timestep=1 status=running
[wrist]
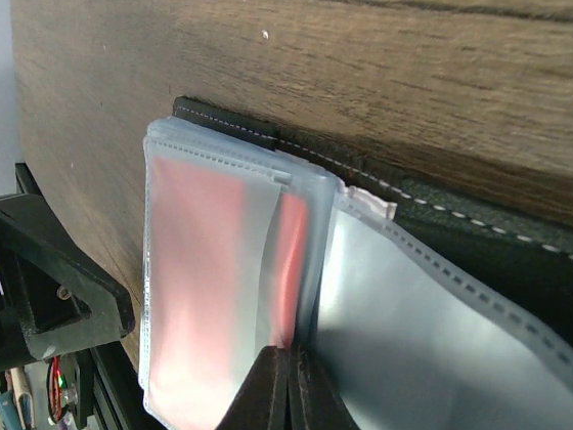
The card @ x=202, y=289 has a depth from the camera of 105 millimeters.
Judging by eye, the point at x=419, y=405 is 67 millimeters from the camera.
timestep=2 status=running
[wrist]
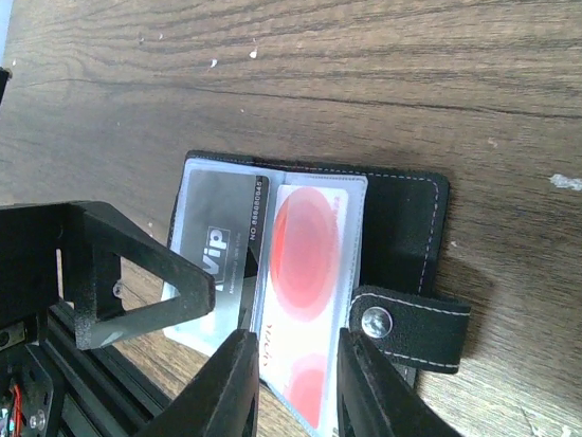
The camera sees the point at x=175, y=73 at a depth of 263 millimeters.
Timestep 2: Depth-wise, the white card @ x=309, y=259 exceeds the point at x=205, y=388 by 89 millimeters.
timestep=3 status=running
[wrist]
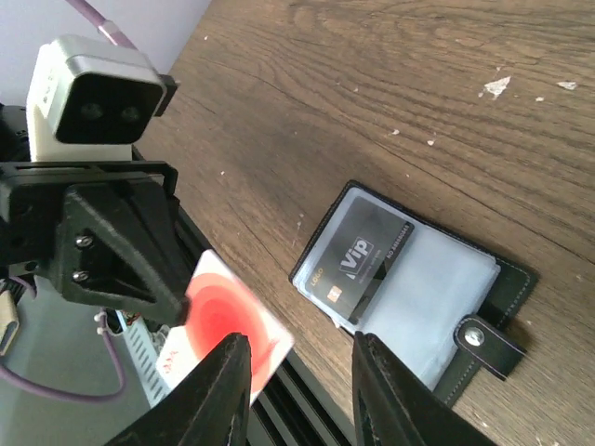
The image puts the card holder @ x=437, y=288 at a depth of 226 millimeters.
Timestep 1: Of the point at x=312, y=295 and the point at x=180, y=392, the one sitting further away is the point at x=180, y=392.
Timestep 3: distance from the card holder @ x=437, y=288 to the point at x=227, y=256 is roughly 225 millimeters
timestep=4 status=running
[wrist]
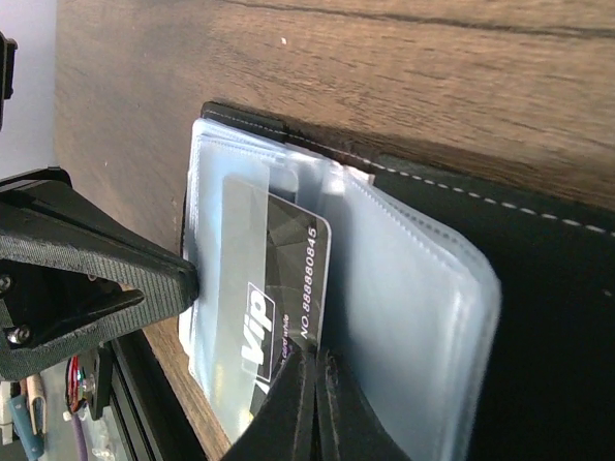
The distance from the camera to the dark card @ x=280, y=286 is 102 millimeters.
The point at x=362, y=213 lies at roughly 83 millimeters from the camera.
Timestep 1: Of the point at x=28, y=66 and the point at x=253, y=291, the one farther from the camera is the point at x=28, y=66.
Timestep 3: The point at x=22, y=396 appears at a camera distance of 576 millimeters.
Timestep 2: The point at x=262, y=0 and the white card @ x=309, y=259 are 145 millimeters apart.
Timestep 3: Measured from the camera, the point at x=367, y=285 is 266 millimeters away.
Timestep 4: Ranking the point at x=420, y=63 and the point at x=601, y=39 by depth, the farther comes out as the point at x=420, y=63.
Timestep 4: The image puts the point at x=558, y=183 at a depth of 65 millimeters.
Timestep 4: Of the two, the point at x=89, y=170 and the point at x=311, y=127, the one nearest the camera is the point at x=311, y=127.
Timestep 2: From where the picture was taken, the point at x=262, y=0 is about 215 millimeters away.
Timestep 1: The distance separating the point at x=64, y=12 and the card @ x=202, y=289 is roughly 245 millimeters.
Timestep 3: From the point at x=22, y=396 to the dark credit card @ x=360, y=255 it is 626 millimeters.
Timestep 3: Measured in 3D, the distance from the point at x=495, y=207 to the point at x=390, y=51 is 178 millimeters.
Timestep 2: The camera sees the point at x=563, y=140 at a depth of 124 millimeters.
